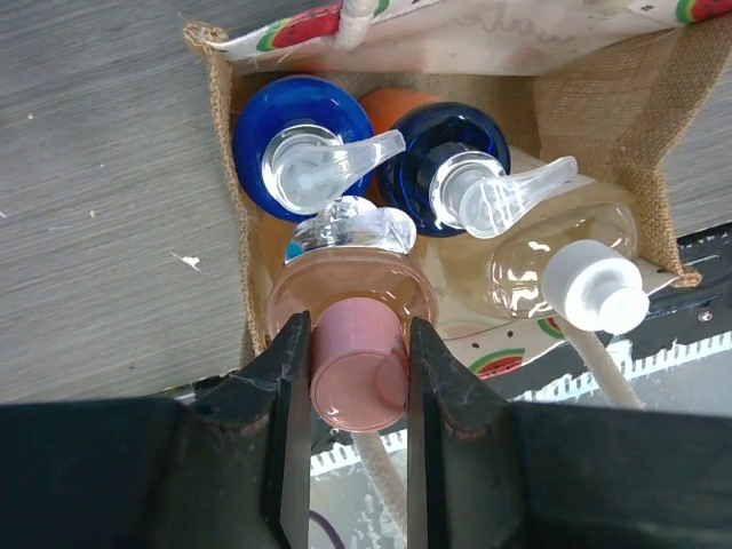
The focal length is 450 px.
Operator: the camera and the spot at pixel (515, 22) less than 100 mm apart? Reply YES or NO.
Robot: NO
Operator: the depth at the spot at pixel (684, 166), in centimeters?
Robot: I'd estimate 34.2 cm.
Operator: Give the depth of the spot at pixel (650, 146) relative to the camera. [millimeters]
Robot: 187 mm, roughly.
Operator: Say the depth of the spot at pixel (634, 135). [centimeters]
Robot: Estimated at 19.9 cm.
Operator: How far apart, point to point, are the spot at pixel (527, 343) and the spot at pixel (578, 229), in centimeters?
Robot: Approximately 6.7 cm.
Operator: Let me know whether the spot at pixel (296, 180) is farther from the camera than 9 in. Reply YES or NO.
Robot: NO
